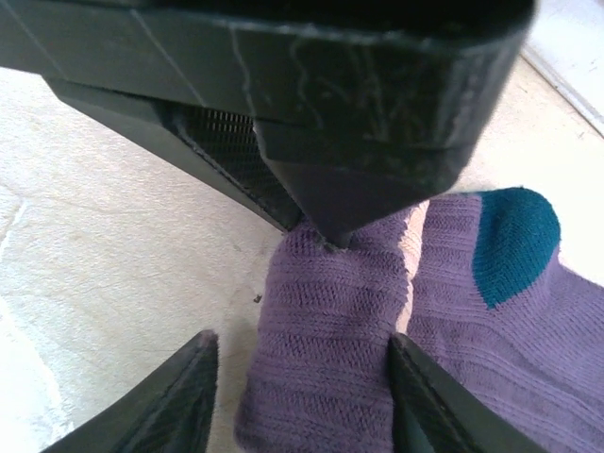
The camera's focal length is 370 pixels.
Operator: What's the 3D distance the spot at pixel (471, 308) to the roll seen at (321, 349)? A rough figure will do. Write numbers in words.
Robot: six centimetres
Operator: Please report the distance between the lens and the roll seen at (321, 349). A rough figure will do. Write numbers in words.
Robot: nine centimetres
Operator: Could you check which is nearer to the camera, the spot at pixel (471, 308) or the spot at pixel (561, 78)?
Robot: the spot at pixel (471, 308)
